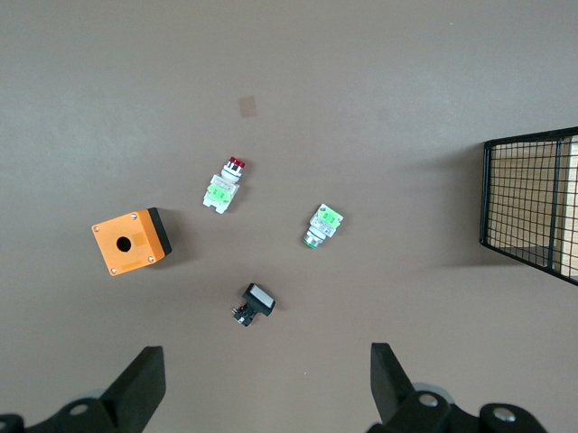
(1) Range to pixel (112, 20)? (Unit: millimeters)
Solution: 502 mm
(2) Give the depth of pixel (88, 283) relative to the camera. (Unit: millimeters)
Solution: 567 mm
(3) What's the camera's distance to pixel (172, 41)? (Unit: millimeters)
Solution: 504 mm
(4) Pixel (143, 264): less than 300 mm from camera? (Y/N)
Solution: N
